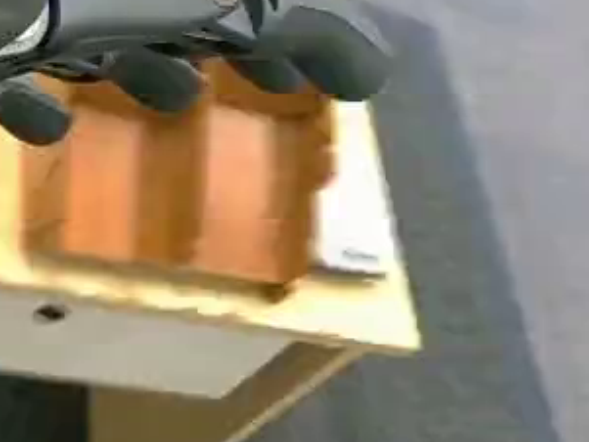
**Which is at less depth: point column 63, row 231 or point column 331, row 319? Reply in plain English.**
Point column 63, row 231 is closer.

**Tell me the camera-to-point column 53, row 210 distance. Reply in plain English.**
I'd estimate 20.7 in.

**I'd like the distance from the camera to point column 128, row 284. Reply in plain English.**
The camera is 21.8 in from point column 128, row 284.

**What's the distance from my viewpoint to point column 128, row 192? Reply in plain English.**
Estimated at 22.4 in.

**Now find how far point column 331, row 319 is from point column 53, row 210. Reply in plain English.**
Close to 9.2 in.

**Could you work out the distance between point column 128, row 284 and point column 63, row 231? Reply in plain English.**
I'd say 2.3 in.

